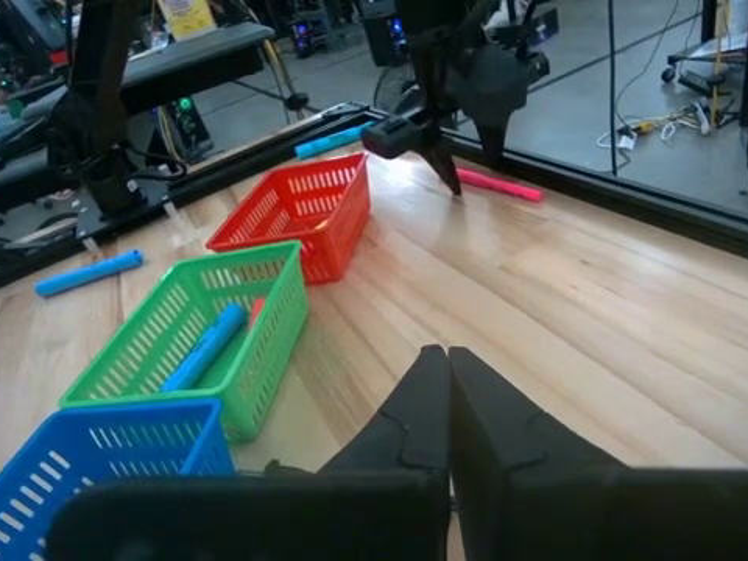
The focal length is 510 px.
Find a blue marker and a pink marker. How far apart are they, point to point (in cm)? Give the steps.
Blue marker: at (61, 282), depth ≈ 55.6 cm
Pink marker: at (472, 178), depth ≈ 50.9 cm
Offset across the image ≈ 46.2 cm
Depth offset = 55.6 - 50.9 = 4.7 cm
Straight-line distance = √(offset across the image² + depth offset²) = √(46.2² + 4.7²) = 46.4 cm
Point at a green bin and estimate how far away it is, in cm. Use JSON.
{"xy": [212, 281], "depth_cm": 40.8}
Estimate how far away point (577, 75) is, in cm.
348.9
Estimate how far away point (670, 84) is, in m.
2.882
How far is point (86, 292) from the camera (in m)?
0.549
